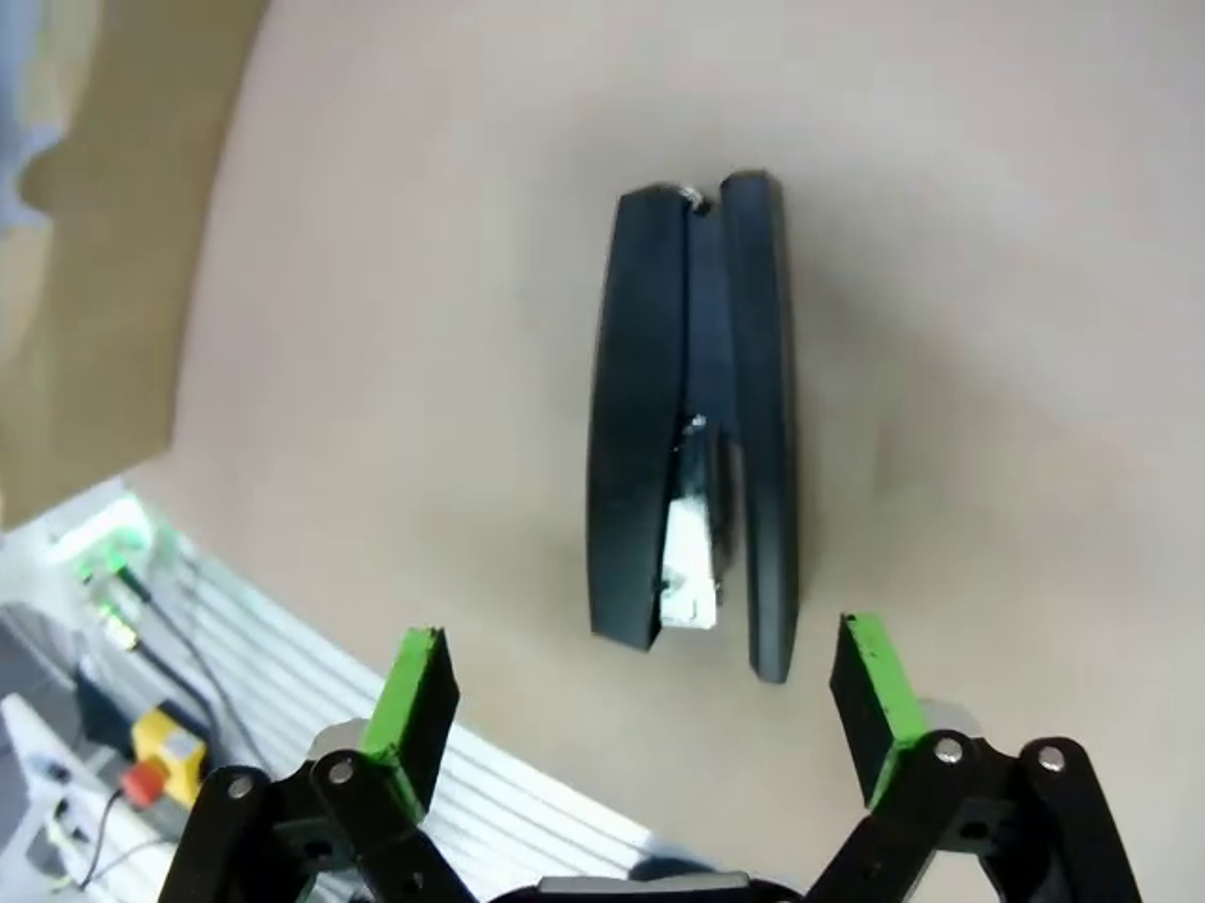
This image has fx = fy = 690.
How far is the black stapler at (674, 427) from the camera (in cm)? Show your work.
Actual span ≈ 4.6 cm
Endpoints: (590, 427), (793, 427)
Apparent span = 793 − 590 = 203 px
Depth = focal length × actual span / apparent span = 690 × 4.6 / 203 = 15.6 cm
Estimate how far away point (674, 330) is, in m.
0.14
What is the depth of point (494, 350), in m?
0.19
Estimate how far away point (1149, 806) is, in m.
0.18
